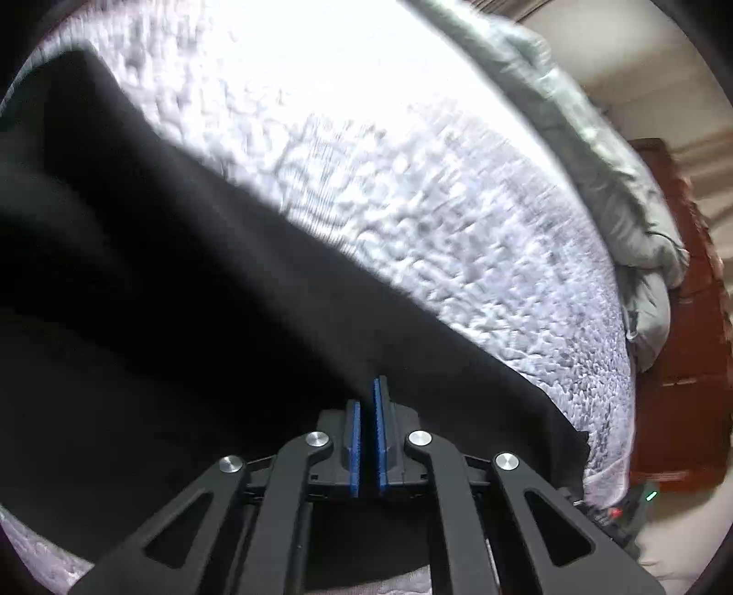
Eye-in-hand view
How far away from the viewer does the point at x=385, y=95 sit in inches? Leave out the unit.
11.5
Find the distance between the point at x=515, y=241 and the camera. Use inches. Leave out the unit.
13.1
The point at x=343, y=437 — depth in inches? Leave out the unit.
3.1
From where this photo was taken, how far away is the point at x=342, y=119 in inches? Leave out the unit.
9.3
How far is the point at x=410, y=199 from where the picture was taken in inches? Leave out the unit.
9.8
